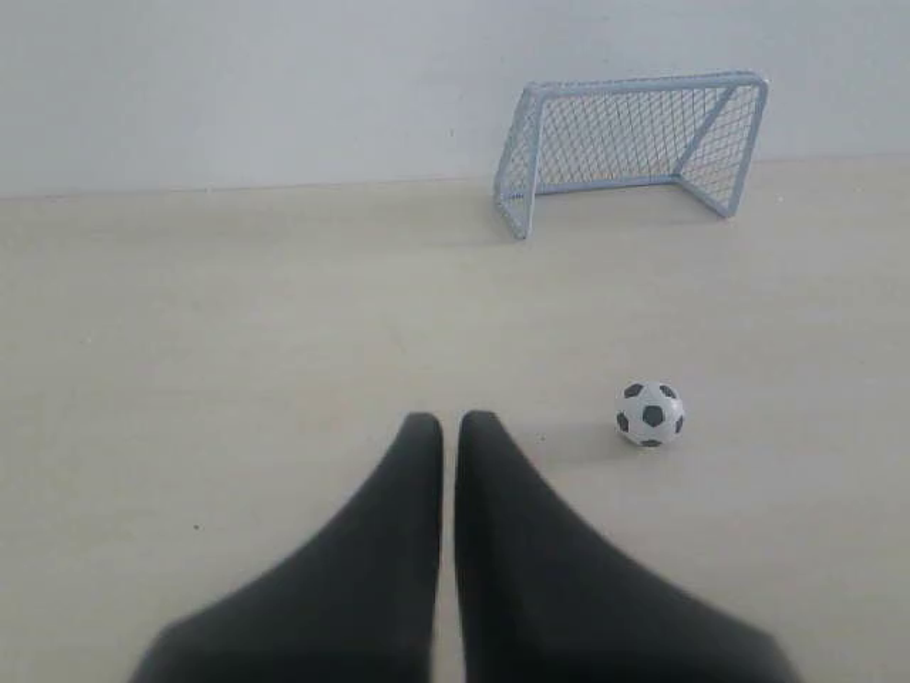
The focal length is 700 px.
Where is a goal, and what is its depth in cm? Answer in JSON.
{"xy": [626, 135], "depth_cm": 65.8}
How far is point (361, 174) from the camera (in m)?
0.671
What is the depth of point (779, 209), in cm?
63.9
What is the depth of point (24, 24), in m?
0.548
